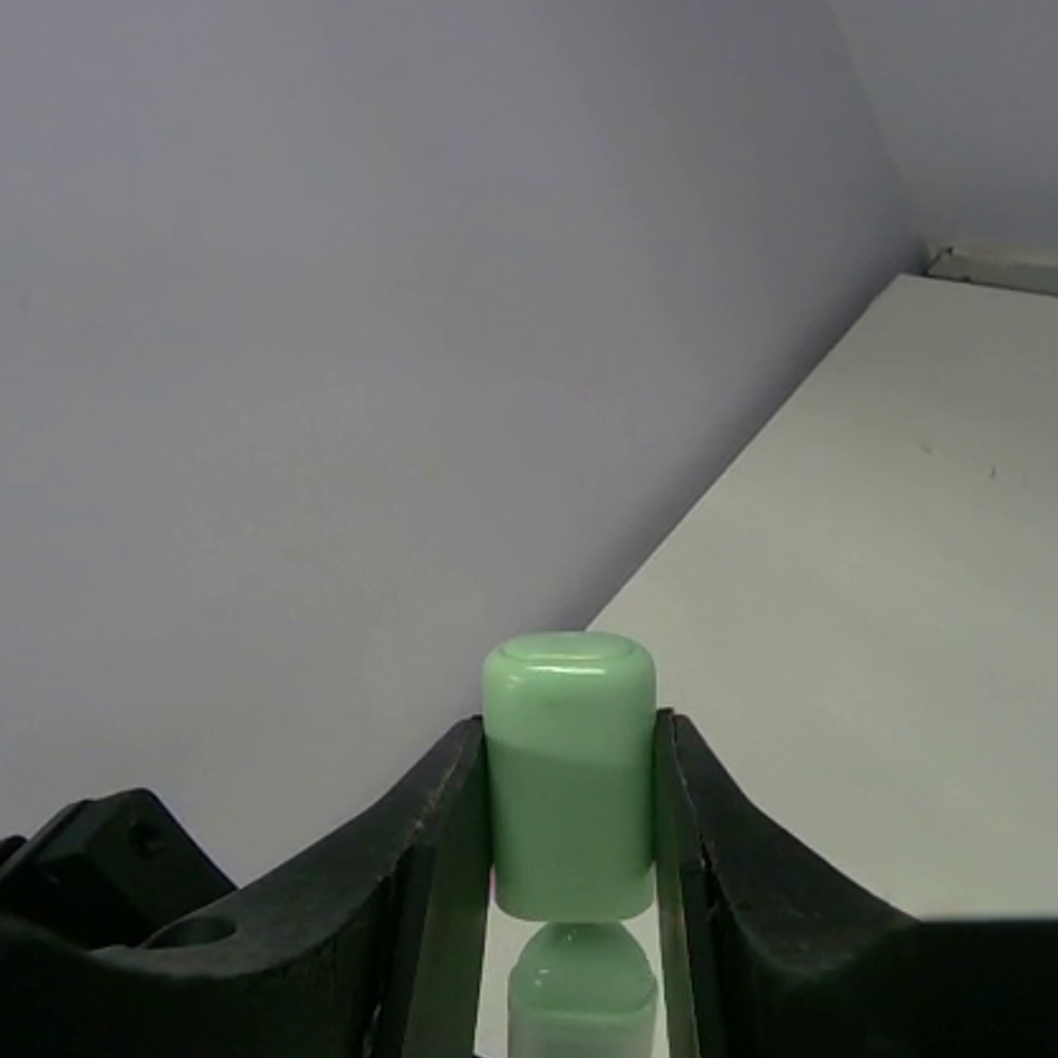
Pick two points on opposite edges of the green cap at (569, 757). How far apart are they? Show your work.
Physical size ≈ 4.1 cm
Edges: (569, 635), (569, 920)
Apparent size = 920 - 635 = 285 px
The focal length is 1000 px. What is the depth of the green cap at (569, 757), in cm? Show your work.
Distance from the camera = focal length × physical size / apparent size = 1000 × 4.1 / 285 = 14.4 cm
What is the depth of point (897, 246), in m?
0.73
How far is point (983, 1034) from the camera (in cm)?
3.2
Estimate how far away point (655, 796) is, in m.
0.13
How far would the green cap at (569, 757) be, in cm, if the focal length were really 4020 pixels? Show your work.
Distance from the camera = focal length × physical size / apparent size = 4020 × 4.1 / 285 = 57.8 cm
